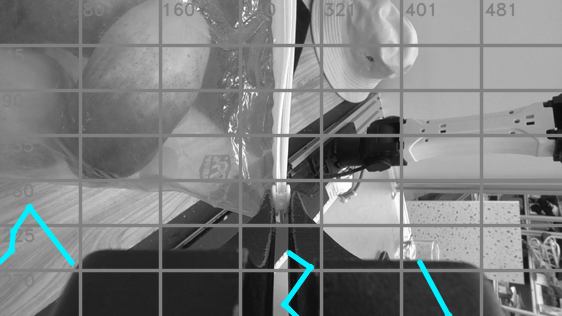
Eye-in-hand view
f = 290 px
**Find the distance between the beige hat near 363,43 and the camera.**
55.2 centimeters

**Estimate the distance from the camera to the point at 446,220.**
226.3 centimeters

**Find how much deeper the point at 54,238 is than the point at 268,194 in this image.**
10.4 centimeters

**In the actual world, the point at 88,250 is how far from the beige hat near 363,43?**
54.2 centimeters

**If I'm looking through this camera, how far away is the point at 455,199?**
223.5 centimeters

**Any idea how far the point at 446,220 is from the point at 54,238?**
254.5 centimeters

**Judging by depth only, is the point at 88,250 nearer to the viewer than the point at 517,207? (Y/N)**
Y

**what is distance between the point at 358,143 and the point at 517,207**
207.1 centimeters

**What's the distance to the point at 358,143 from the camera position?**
54.3 centimeters

